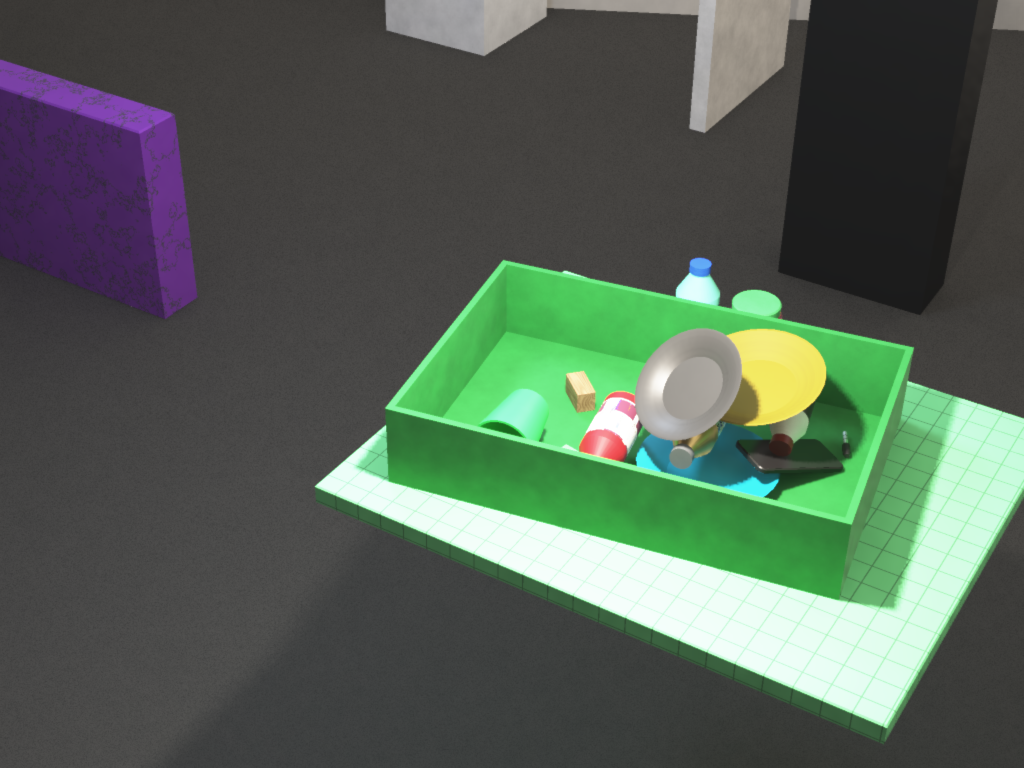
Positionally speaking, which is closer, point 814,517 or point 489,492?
point 814,517

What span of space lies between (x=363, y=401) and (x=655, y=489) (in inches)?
65.16

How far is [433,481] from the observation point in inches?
81.76

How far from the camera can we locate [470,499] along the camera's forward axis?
2.07 m

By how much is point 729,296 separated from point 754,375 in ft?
5.82

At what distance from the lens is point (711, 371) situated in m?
2.07

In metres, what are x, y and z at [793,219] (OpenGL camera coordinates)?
(0.683, 0.399, -3.877)

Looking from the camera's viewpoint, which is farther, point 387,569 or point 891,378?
point 387,569

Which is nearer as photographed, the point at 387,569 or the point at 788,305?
the point at 387,569

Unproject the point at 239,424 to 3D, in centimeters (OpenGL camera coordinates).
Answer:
(-58.7, -8.7, -344.4)

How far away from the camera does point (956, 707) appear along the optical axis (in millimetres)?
2786

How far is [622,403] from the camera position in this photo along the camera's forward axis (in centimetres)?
209.6

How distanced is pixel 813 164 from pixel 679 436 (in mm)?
1898

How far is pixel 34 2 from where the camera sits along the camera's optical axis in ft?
17.65

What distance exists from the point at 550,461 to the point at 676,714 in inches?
37.33

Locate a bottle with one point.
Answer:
[613, 428]

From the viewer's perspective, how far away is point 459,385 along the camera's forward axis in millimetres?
2258

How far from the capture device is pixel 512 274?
7.675ft
